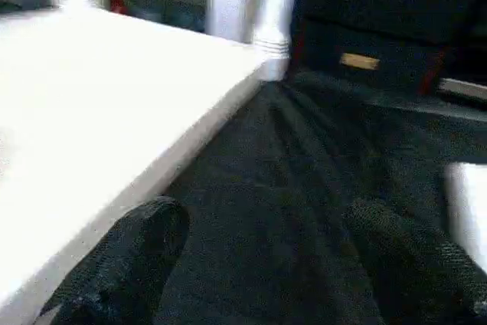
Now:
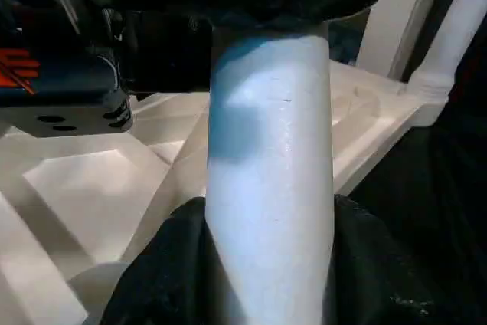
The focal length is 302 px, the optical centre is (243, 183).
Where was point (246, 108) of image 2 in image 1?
out of view
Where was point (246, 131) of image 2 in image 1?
out of view
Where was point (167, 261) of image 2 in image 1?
on the gripper
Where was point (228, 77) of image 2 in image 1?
out of view
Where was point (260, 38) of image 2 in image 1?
out of view
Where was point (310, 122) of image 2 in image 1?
out of view
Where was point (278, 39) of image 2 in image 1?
out of view
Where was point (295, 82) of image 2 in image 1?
out of view
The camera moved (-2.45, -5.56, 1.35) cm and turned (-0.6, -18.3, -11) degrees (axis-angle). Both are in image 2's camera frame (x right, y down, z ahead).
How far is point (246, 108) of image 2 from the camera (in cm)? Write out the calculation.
Same point in image 1: out of view, so can't triangulate
Depth ≈ 8.6 cm
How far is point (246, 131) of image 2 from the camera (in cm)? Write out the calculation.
Same point in image 1: out of view, so can't triangulate
Depth ≈ 8.5 cm
